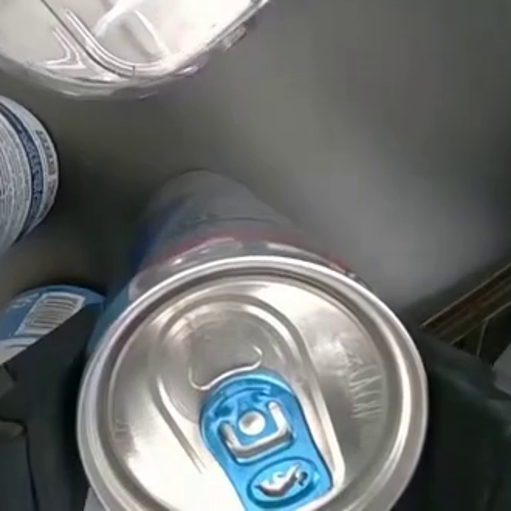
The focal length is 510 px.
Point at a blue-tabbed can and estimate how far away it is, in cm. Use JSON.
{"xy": [250, 395], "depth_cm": 7.4}
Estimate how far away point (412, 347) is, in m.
0.076
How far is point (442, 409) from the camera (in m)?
0.071
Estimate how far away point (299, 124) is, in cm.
20.3
